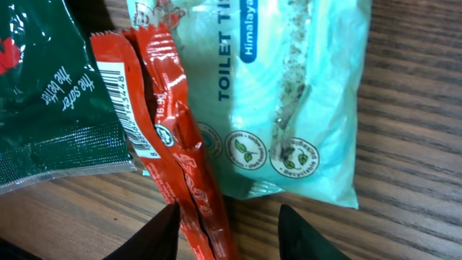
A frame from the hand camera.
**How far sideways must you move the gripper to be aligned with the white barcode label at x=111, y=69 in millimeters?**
Left 33 millimetres.

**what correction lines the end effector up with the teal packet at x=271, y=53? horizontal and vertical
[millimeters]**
Right 11 millimetres, up 64 millimetres.

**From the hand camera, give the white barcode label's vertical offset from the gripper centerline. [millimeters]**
Up 59 millimetres.

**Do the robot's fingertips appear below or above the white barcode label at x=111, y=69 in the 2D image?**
Below.

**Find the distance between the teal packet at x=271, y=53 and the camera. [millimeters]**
58 millimetres.

